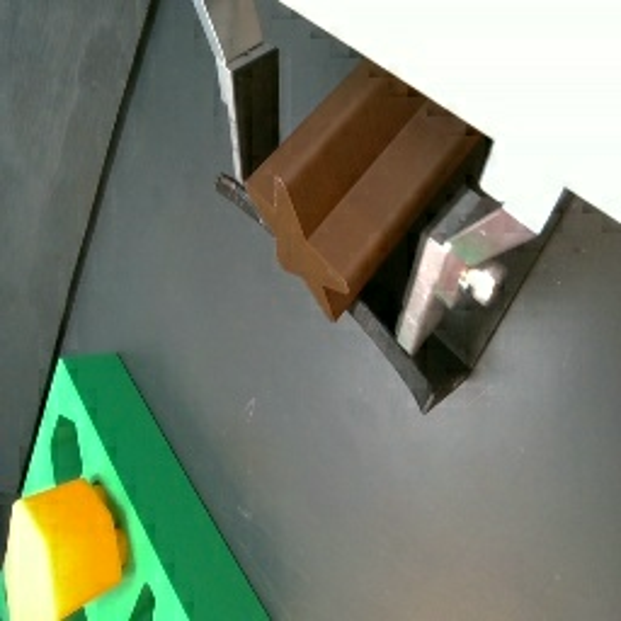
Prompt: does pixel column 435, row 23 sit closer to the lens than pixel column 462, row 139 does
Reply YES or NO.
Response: YES

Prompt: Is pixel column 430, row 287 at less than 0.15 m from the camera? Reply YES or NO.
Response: YES

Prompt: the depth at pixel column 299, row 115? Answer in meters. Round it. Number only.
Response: 0.24

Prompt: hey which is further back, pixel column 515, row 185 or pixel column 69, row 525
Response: pixel column 69, row 525

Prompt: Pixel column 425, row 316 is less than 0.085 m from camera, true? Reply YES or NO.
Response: NO

